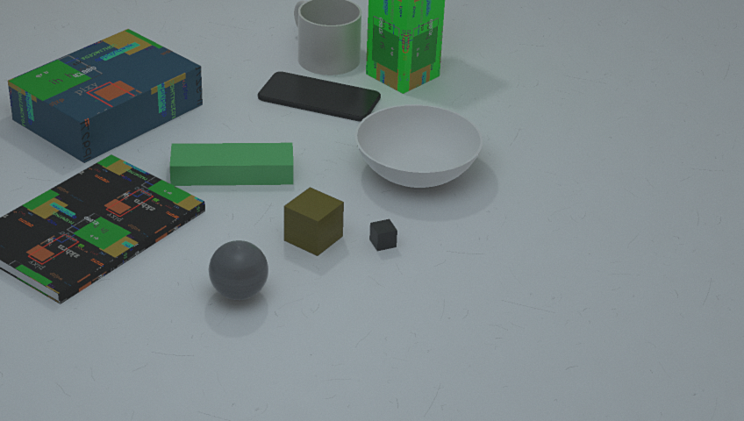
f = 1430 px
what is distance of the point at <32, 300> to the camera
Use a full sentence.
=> Seen from the camera, the point at <32, 300> lies at a depth of 1.59m.
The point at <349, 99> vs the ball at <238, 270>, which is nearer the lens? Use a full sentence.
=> Of the point at <349, 99> and the ball at <238, 270>, the camera is closer to the ball at <238, 270>.
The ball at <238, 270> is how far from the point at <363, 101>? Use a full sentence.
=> Going straight from the point at <363, 101> to the ball at <238, 270> covers 0.47m.
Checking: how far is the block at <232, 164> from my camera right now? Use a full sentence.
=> From the viewpoint of this photo, the block at <232, 164> is 1.78m away.
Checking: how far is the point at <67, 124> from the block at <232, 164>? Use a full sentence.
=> Measured in 3D, the distance from the point at <67, 124> to the block at <232, 164> is 0.22m.
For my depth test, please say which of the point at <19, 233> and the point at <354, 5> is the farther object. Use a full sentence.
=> Of the point at <19, 233> and the point at <354, 5>, the more distant from the viewpoint is the point at <354, 5>.
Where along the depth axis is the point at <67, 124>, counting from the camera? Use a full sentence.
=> By my estimate, the point at <67, 124> is 1.81m from the camera.
